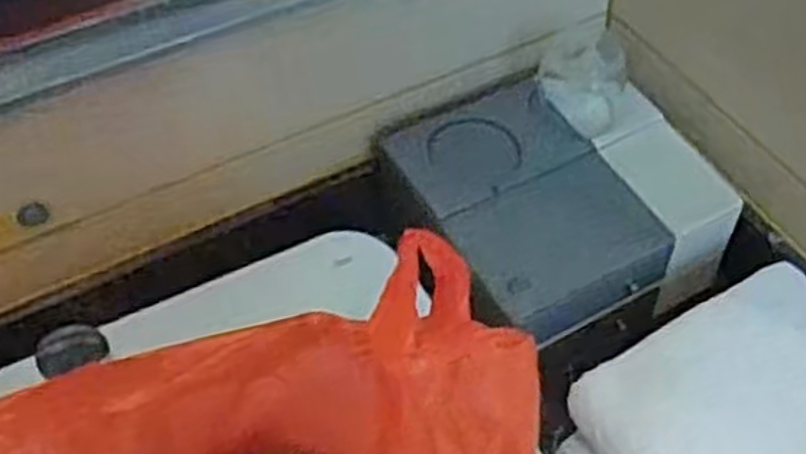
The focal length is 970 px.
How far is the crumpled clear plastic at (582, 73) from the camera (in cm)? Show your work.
Endpoints: (588, 23), (588, 139)
Physical size ≈ 11.0 cm
Size in the image = 139 − 23 = 116 px
Distance = focal length × physical size ÷ size in the image = 970 × 11.0 ÷ 116 = 92.0 cm
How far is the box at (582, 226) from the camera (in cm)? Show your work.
Endpoints: (485, 92), (667, 310)
Physical size ≈ 26.2 cm
Size in the image = √((667 − 485)² + (310 − 92)²) = 284 px
Distance = focal length × physical size ÷ size in the image = 970 × 26.2 ÷ 284 = 89.5 cm
